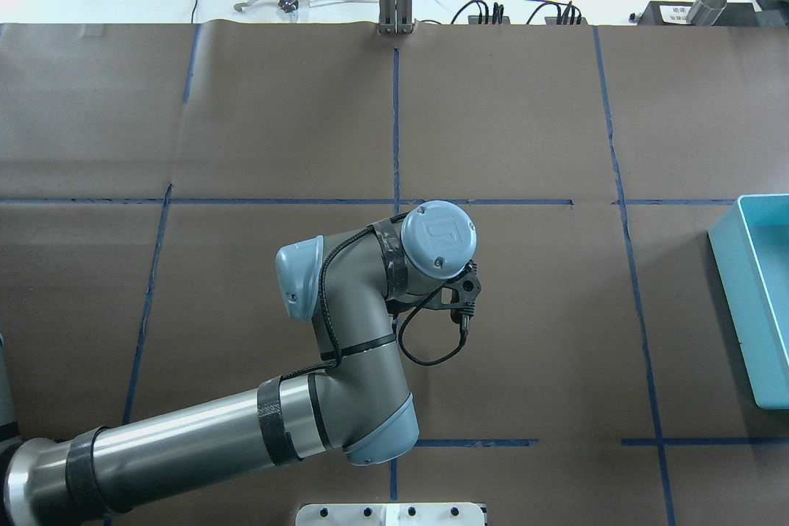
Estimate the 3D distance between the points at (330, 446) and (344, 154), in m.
0.586
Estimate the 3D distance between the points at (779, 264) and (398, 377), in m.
0.737
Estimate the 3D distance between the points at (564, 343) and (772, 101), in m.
0.649
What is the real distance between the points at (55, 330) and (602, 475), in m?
0.872
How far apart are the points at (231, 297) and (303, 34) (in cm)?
55.9
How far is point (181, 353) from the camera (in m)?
0.796
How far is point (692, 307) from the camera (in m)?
0.831
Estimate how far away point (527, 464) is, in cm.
75.0
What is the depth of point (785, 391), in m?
0.715
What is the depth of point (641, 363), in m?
0.799
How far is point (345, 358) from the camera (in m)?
0.473
